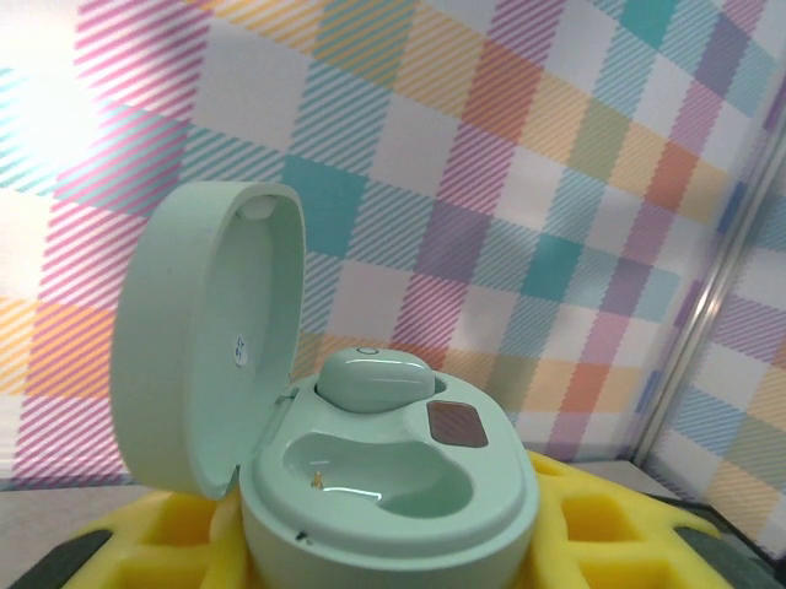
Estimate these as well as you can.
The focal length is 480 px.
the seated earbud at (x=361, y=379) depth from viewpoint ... 8.4 centimetres
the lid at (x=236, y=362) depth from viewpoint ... 8.5 centimetres
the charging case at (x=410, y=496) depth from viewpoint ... 7.0 centimetres
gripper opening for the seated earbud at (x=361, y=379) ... 1.2 centimetres
